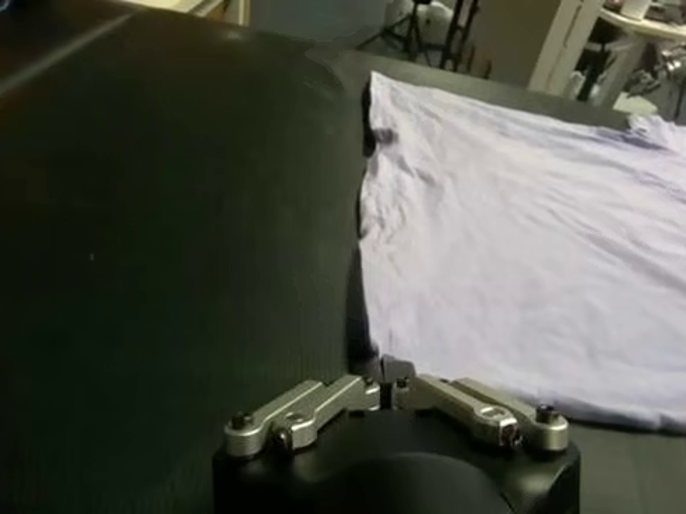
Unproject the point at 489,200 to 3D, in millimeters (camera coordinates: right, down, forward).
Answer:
(120, -46, 368)

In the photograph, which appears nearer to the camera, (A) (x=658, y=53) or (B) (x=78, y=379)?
(B) (x=78, y=379)

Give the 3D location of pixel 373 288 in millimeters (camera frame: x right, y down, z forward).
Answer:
(19, 19, 272)

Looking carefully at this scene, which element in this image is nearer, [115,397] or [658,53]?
[115,397]

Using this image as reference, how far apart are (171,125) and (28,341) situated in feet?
0.73

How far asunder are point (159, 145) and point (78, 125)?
2.53 inches

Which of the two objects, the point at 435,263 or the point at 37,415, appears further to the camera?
the point at 435,263

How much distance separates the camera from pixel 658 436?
0.752 feet

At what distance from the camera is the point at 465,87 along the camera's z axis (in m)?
0.57

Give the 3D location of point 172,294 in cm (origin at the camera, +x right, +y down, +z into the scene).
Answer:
(-9.0, 2.0, 24.8)

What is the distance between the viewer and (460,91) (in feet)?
1.84

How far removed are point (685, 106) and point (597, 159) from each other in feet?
13.26

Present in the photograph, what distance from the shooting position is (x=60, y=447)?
0.18 m

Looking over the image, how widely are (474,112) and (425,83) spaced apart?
96mm

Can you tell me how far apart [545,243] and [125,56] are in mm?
434

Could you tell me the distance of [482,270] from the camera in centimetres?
30.1

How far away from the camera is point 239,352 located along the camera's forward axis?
0.23m

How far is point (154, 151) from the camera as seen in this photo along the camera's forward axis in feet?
1.14

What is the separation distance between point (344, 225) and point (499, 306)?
0.12 m

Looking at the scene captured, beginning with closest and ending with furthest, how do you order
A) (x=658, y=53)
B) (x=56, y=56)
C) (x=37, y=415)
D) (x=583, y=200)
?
(x=37, y=415) < (x=583, y=200) < (x=56, y=56) < (x=658, y=53)

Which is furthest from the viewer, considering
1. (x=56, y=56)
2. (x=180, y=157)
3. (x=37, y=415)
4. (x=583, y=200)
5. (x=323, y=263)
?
(x=56, y=56)

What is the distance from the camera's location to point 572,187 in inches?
16.18

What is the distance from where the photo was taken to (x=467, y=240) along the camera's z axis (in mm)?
322
